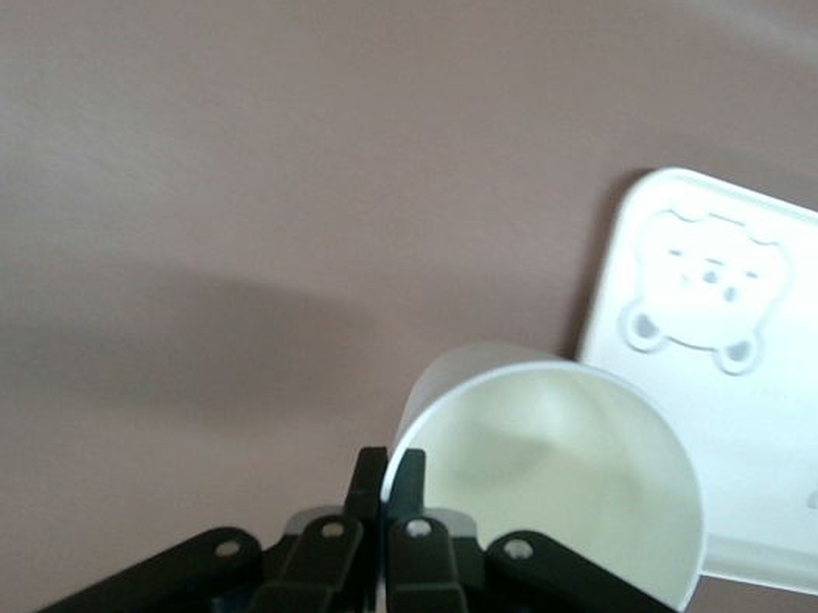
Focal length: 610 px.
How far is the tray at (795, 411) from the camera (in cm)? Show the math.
True span ~ 22.2 cm
Edges: (731, 577), (800, 207)
Span in pixels = sqrt((800 - 731)**2 + (577 - 207)**2) = 376 px
Depth = focal length * true span / span in pixels = 610 * 22.2 / 376 = 36.0 cm
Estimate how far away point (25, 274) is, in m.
0.29
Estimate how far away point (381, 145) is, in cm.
31.0
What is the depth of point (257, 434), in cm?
31.1
